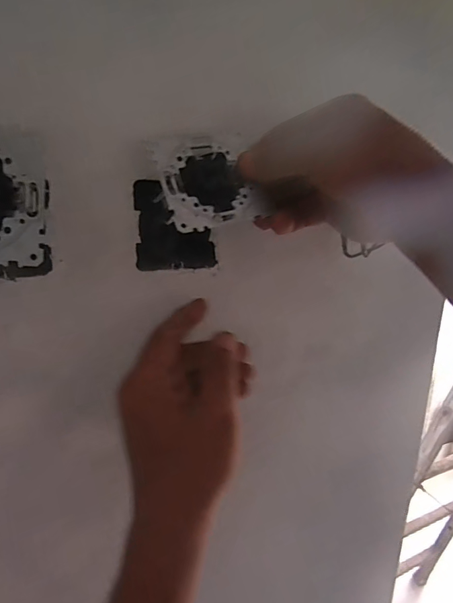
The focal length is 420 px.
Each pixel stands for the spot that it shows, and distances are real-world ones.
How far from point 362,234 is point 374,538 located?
468 millimetres

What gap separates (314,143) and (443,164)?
8.0 cm

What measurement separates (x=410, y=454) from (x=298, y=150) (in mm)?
412

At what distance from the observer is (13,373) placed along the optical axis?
0.294m

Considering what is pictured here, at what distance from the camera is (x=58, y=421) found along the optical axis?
12.28 inches

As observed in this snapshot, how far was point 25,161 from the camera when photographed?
0.712ft

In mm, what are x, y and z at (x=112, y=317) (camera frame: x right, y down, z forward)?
(-82, 11, 301)

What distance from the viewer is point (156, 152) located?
273 millimetres

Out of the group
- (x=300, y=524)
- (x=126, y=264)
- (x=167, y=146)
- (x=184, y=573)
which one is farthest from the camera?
(x=300, y=524)

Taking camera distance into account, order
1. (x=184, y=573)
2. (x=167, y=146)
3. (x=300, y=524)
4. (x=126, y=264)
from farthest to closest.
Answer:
(x=300, y=524), (x=126, y=264), (x=167, y=146), (x=184, y=573)

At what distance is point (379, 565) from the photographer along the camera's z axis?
1.838 feet

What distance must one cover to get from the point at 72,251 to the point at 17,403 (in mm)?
118

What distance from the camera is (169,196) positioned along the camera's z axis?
0.868 feet

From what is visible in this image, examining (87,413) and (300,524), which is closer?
(87,413)

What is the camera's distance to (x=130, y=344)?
12.05 inches

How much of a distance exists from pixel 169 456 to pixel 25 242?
0.461 feet

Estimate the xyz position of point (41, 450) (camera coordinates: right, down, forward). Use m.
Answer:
(-0.139, 0.112, 0.315)

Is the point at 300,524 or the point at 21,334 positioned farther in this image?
the point at 300,524

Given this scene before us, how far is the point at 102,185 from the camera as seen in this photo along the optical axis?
281 millimetres

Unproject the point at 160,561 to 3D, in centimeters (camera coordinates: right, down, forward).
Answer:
(-3.5, 13.9, 22.5)

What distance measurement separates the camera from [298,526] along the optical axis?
1.931 ft

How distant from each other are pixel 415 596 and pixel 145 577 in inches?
76.47

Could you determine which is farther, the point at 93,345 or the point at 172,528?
the point at 93,345
